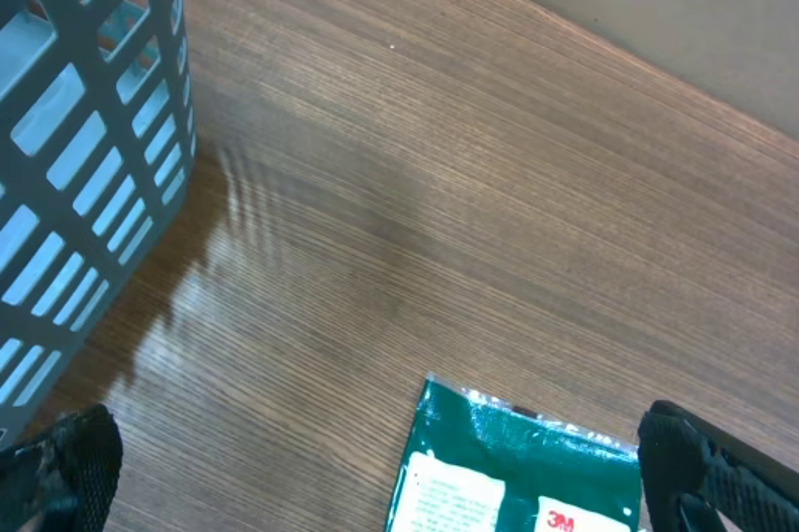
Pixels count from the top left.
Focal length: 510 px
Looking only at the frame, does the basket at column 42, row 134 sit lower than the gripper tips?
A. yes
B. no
B
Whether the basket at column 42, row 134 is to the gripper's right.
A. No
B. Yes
A
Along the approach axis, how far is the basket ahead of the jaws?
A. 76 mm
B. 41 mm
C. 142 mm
A
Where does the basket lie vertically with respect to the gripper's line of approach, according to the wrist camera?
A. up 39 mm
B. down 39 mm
A
